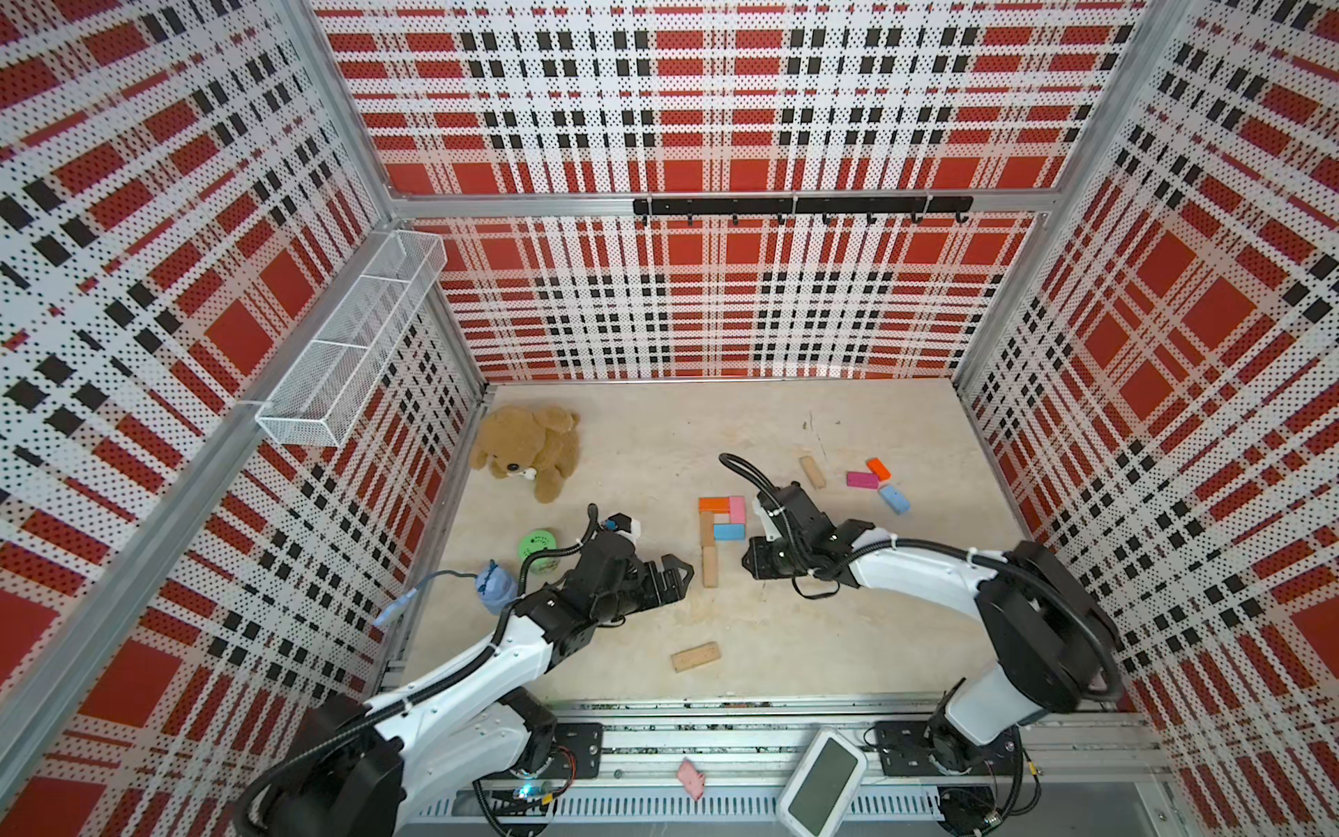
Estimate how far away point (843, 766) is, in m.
0.695
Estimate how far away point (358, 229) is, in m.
0.852
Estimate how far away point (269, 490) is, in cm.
67.1
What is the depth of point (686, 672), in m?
0.821
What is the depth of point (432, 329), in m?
1.084
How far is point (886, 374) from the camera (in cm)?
125.5
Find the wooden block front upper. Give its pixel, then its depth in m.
(710, 553), 0.949 m
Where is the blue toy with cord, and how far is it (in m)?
(392, 609), 0.699 m
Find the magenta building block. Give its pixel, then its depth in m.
(852, 477), 1.058 m
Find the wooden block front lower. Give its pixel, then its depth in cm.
(695, 655), 83.0 cm
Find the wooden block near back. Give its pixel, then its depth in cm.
(816, 477), 105.6 cm
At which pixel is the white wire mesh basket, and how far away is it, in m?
(316, 400), 0.694 m
